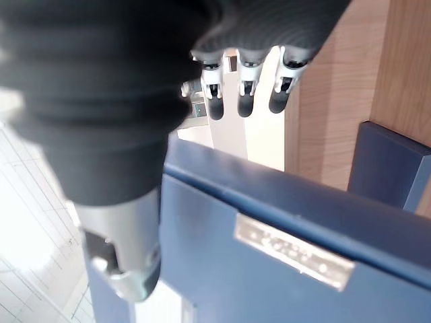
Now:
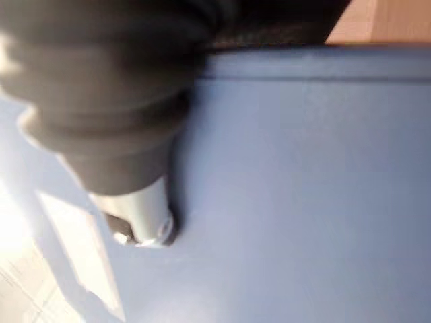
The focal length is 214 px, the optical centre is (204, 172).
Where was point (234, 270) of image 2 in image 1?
out of view
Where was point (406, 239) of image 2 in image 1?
out of view
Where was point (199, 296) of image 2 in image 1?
out of view
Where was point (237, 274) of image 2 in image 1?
out of view
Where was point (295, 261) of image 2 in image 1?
out of view
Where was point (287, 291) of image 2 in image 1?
out of view
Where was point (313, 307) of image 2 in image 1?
out of view
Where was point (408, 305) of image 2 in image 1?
out of view
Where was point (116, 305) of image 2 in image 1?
out of view
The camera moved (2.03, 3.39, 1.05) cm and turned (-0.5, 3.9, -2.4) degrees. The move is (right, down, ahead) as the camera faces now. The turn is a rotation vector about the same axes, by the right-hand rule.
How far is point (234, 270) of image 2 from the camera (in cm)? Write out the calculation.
Same point in image 1: out of view, so can't triangulate
Depth ≈ 11.0 cm
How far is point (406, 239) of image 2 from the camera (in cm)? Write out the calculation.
Same point in image 1: out of view, so can't triangulate
Depth ≈ 6.3 cm
